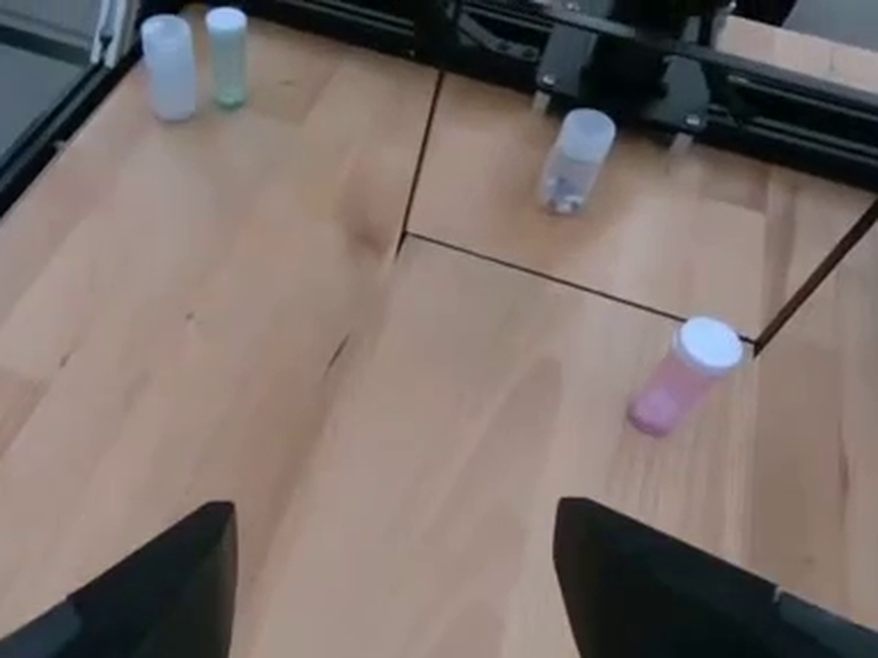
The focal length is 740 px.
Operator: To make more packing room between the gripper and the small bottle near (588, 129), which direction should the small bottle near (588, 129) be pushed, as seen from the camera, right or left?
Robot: right
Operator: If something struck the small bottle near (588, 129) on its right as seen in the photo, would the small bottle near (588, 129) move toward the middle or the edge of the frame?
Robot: the middle
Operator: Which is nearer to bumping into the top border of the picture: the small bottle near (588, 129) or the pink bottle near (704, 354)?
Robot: the small bottle
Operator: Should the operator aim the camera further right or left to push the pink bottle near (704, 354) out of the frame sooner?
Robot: left
